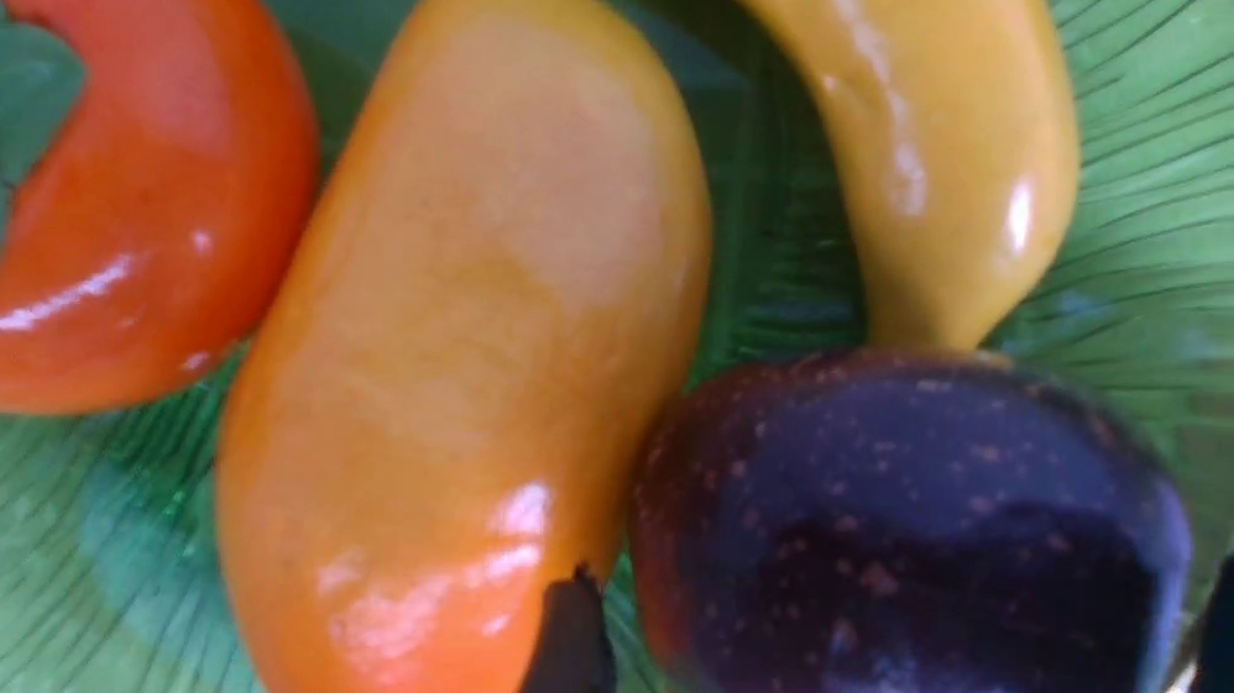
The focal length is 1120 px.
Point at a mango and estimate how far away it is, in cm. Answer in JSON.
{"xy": [455, 361], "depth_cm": 13.9}
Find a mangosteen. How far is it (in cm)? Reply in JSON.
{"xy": [900, 571], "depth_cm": 10.6}
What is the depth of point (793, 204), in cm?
18.7
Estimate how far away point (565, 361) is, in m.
0.139
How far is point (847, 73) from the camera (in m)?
0.153
